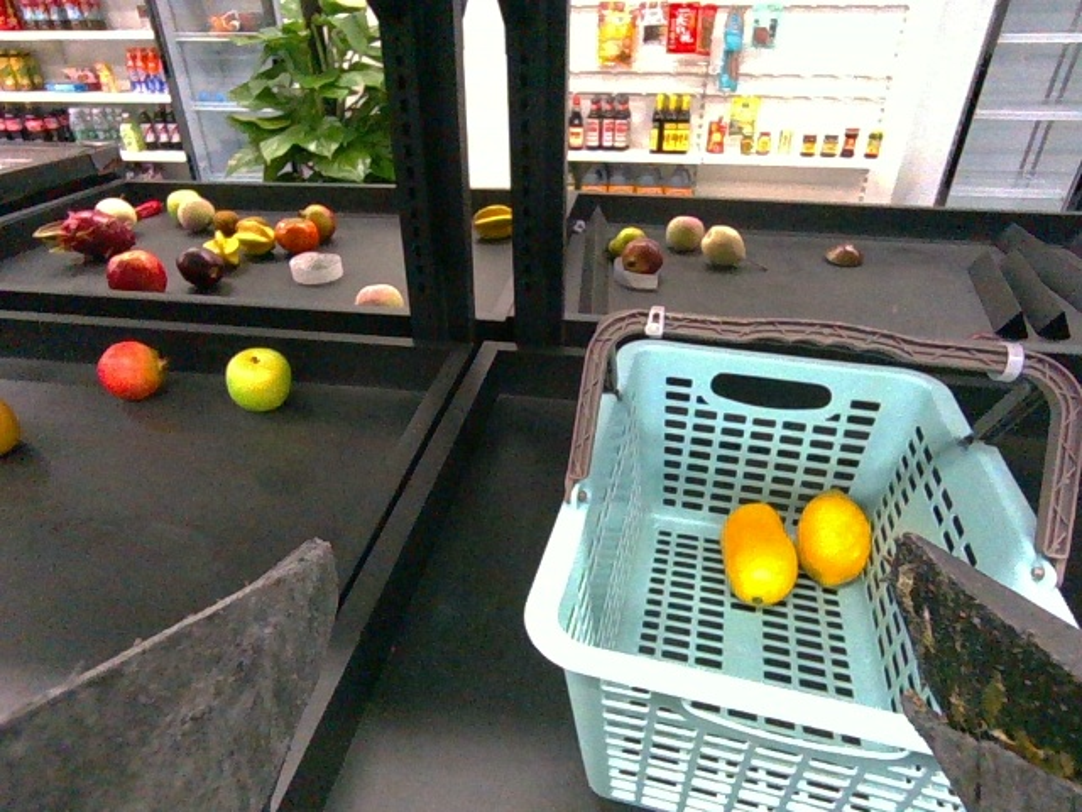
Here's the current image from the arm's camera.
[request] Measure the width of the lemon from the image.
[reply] 7.2 centimeters
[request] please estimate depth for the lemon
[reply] 60.3 centimeters
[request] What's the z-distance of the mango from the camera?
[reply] 59.3 centimeters
